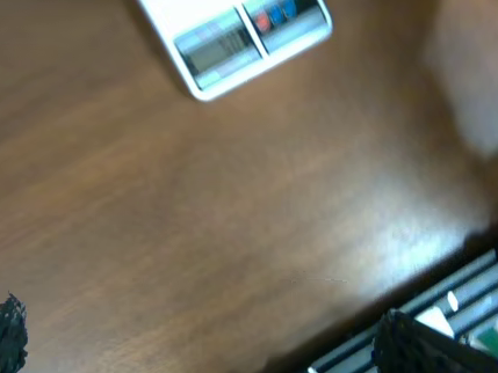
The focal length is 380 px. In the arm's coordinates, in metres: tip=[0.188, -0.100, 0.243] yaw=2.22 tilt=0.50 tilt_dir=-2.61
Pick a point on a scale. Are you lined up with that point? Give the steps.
Scale: pixel (236, 28)
Going straight down, the gripper lands at: (189, 242)
Offset right in the picture: about 0.041 m
Offset up in the picture: about 0.200 m
Picture right, in the arm's axes = (cos(yaw), sin(yaw)) = (cos(2.22), sin(2.22)) = (-0.605, 0.797)
Picture up, in the arm's axes = (-sin(yaw), cos(yaw)) = (-0.797, -0.605)
Move = offset right * picture right + offset up * picture up = 0.041 * (-0.605, 0.797) + 0.200 * (-0.797, -0.605) = (-0.184, -0.088) m
Goal = tip + move = (0.188, -0.100) + (-0.184, -0.088) = (0.004, -0.188) m
Length of the move = sqrt((-0.184)^2 + (-0.088)^2) = 0.204 m
Lined up (within 0.02 m)? 0.204 >= 0.02, so no
